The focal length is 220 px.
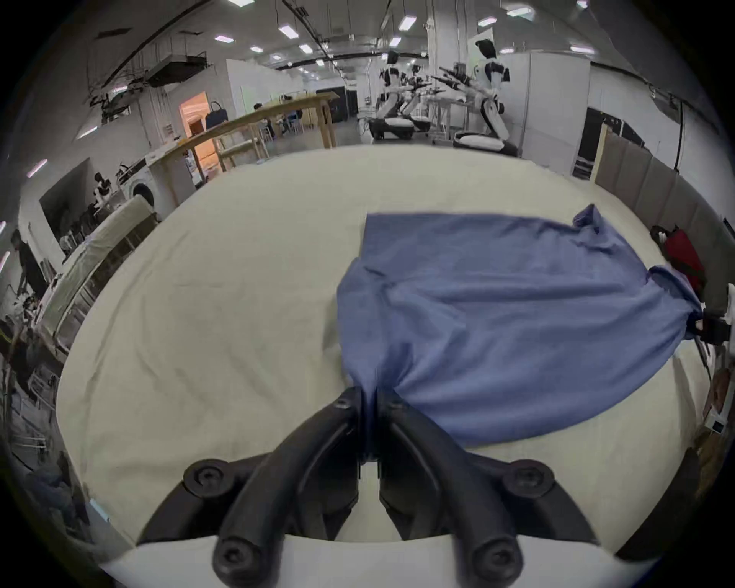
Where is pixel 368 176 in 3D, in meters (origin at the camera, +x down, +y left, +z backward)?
(-0.286, -0.002, -0.475)

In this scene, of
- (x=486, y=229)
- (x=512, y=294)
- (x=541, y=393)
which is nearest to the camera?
(x=541, y=393)

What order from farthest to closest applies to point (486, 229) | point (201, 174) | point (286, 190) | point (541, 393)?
1. point (201, 174)
2. point (286, 190)
3. point (486, 229)
4. point (541, 393)

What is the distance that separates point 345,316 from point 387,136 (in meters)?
3.598

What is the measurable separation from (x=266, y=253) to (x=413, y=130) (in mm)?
3631

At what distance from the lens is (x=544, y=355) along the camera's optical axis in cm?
15.7

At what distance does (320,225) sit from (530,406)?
1.148 ft

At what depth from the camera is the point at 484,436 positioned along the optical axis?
0.412 ft

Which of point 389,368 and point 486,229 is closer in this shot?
point 389,368

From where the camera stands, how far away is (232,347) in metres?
0.190

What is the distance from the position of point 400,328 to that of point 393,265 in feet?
0.289

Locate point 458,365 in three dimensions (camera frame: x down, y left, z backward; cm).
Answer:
(5.8, -7.4, -16.2)

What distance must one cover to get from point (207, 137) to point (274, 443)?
1.992m

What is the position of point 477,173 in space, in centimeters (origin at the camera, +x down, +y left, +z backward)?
(-33.4, -30.1, -49.1)

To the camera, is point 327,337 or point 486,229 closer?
point 327,337

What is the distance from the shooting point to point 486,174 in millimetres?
494

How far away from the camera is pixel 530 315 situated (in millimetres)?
187

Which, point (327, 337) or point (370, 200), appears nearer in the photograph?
point (327, 337)

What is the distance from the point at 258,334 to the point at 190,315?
4.83 inches

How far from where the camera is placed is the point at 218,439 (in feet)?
0.426

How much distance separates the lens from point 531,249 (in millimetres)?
251

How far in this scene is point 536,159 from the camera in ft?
6.391

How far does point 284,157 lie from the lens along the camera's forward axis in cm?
76.0
